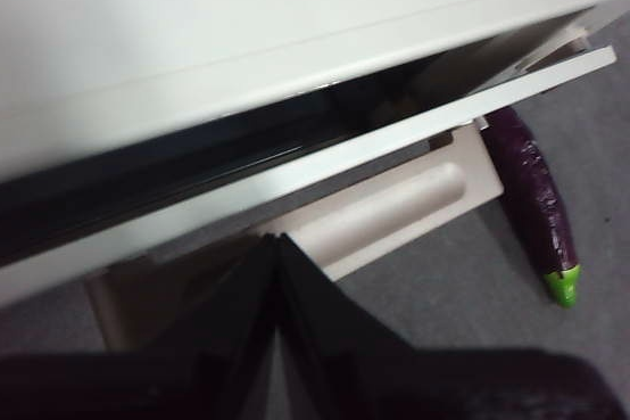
Is the closest approach of the TCP's axis to the handle @ 391,216 within 2cm? (yes/no)
No.
How far is the eggplant @ 536,198 displaced sideways from the gripper fingers (cm)? Positive means left.
-18.8
How far back from the lens is the eggplant @ 536,198 (cm)?
37.5
